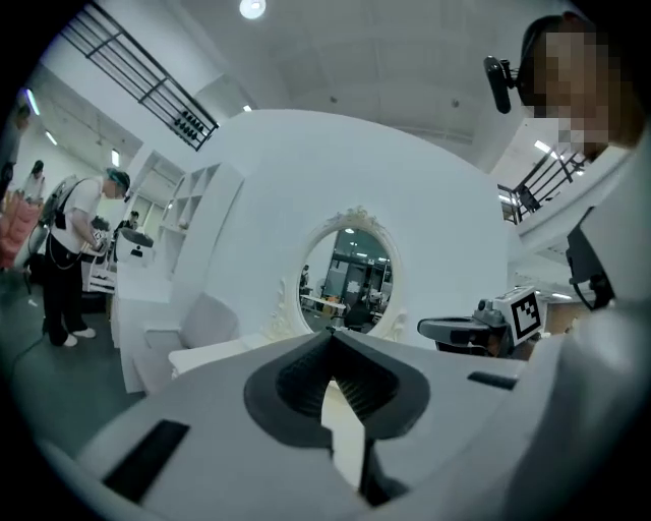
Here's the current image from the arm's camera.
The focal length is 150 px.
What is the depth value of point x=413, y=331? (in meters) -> 0.581 m.
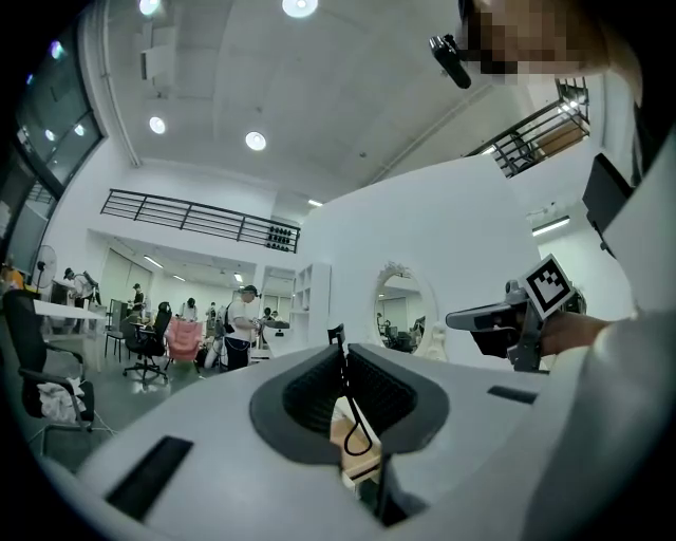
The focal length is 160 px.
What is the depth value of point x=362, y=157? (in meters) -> 4.263 m.
